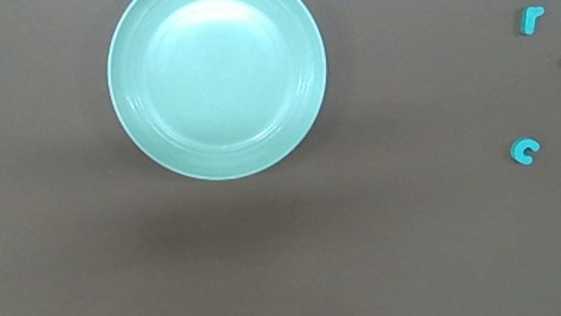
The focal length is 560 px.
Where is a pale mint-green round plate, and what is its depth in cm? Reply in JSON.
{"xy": [217, 69], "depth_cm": 52.2}
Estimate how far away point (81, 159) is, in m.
0.546
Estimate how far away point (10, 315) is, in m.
0.576
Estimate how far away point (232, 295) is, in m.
0.569
